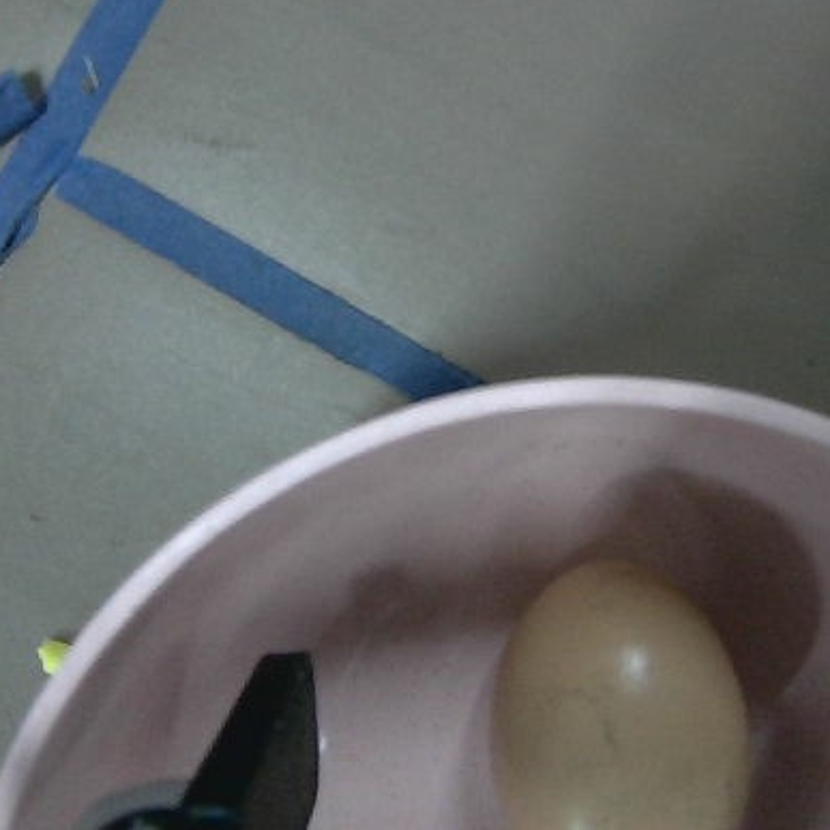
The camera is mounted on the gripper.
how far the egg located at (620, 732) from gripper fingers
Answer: 0.010 m
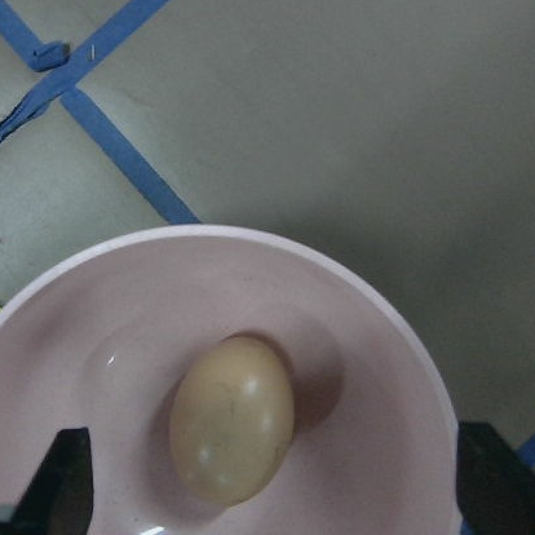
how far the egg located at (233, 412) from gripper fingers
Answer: 0.038 m
